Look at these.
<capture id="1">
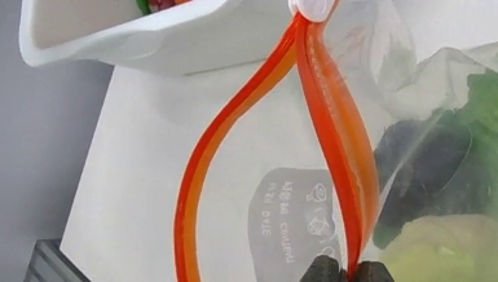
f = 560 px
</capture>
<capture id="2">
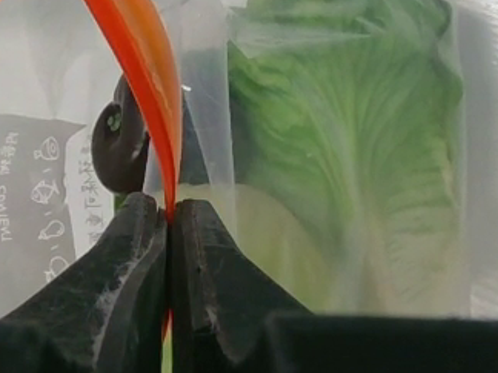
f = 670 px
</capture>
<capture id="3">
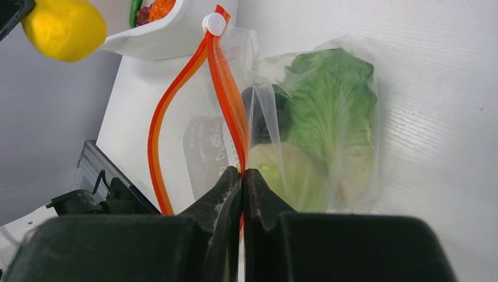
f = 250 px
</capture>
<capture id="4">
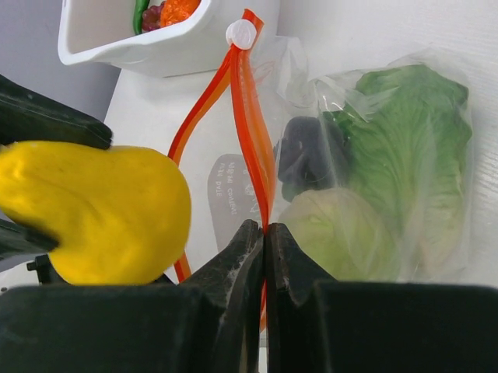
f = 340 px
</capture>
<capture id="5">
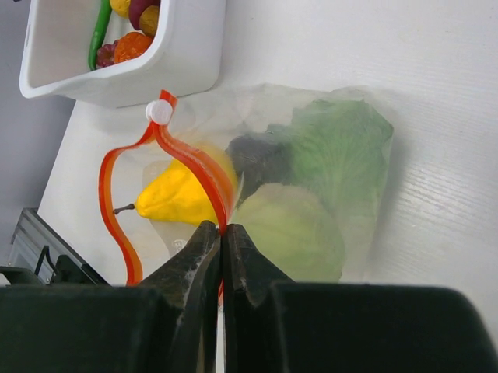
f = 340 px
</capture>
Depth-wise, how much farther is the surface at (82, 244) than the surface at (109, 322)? by 0.575 m
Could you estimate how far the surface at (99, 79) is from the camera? About 0.399 m from the camera.
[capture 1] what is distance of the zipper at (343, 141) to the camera Looks like 0.142 m.
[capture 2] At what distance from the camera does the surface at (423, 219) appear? 0.319 m from the camera.
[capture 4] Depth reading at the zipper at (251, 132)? I'd say 0.147 m.
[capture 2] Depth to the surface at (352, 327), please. 0.036 m, roughly.
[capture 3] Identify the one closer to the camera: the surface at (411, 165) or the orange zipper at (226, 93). the orange zipper at (226, 93)
